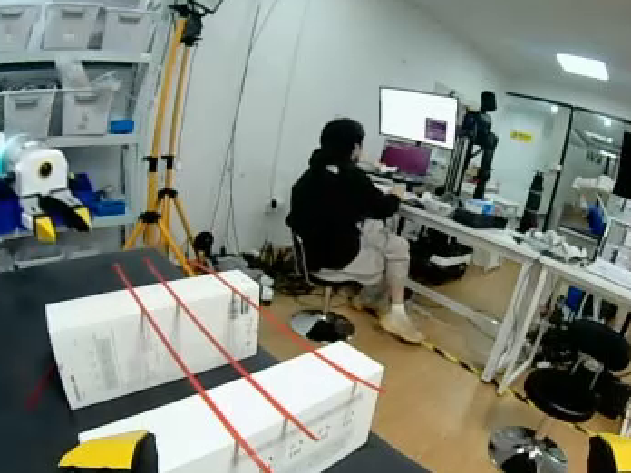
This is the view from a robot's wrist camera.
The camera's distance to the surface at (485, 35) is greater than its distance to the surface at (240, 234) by seventy-six centimetres.
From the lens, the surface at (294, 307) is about two hundred thirty-eight centimetres away.
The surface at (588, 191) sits two hundred fifty-two centimetres from the camera.
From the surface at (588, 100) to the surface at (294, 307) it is five hundred sixteen centimetres.
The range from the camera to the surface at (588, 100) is four hundred thirty-two centimetres.
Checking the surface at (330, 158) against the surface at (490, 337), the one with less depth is the surface at (330, 158).
